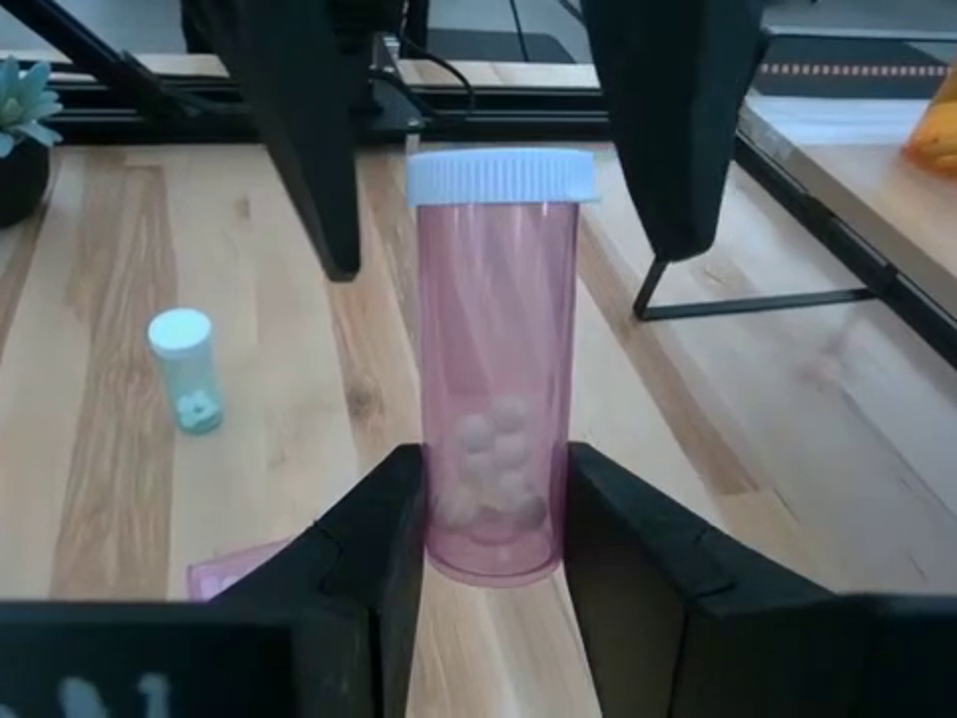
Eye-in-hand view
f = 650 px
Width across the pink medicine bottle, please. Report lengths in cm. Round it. 2 centimetres
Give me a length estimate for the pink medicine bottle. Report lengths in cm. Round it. 6 centimetres
